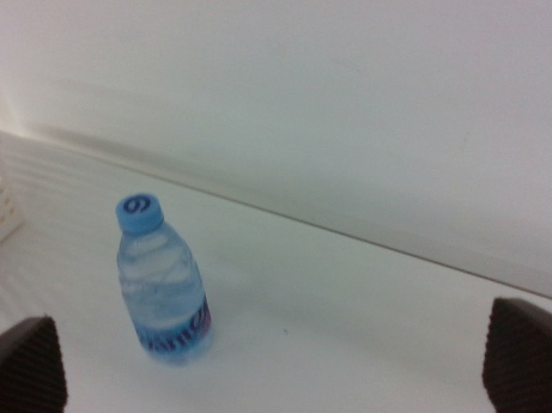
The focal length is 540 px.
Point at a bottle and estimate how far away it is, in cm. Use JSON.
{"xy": [159, 275], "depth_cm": 42.0}
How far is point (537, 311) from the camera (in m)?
0.108
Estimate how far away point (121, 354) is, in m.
0.493
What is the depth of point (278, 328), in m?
0.508
